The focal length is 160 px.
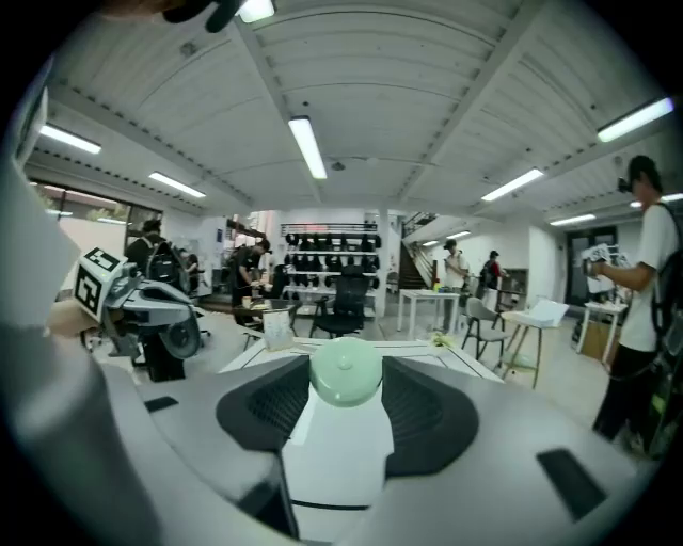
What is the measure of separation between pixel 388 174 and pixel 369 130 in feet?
3.675

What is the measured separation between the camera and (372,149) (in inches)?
79.53

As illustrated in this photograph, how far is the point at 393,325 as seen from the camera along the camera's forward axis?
9.914 ft

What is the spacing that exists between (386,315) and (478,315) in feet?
7.616

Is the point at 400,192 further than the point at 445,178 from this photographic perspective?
Yes

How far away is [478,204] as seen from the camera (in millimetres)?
3162

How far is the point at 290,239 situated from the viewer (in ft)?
10.419

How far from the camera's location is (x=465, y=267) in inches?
89.46

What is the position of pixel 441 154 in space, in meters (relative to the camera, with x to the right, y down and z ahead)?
(1.299, -1.676, 1.671)

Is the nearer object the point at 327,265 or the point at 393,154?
the point at 393,154

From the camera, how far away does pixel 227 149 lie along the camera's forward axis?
1.745 meters

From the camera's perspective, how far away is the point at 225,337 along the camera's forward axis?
2.179 meters

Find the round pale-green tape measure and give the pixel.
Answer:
(345, 369)

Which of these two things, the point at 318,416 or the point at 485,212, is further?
the point at 485,212

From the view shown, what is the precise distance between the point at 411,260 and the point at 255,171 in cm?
485.6

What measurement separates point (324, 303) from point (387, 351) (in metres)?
1.695

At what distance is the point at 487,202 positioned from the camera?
2.886 meters

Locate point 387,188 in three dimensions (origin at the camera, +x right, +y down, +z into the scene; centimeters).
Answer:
(92.9, -195.4, 319.2)
